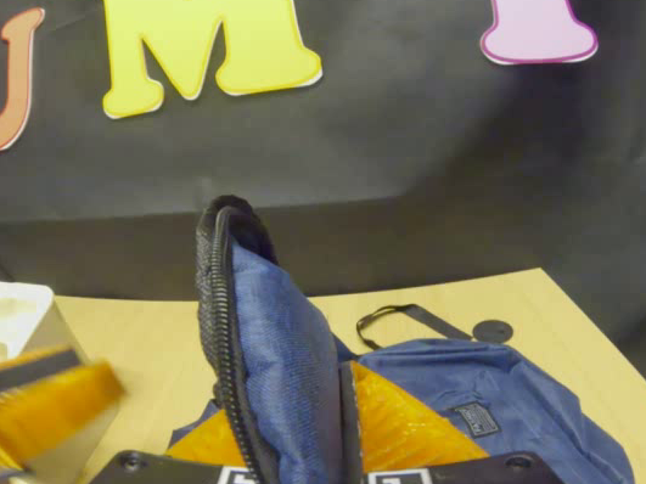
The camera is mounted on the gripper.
Prompt: What depth does the camera see pixel (402,60) at in inches? Tell me briefly.
Response: Estimated at 17.4 in.

Prompt: What is the Euclidean distance between pixel (186,204) and pixel (79,204) in inches? Answer in a sentence.
Response: I'd say 8.5 in.

Prompt: Give me the direct distance from pixel (146,173) to pixel (632,271). (in inches) Answer in a sentence.
Response: The distance is about 32.9 in.

Prompt: Which of these two is further from the camera: pixel (571,438), pixel (632,271)? Answer in a sentence.
Response: That's pixel (632,271).

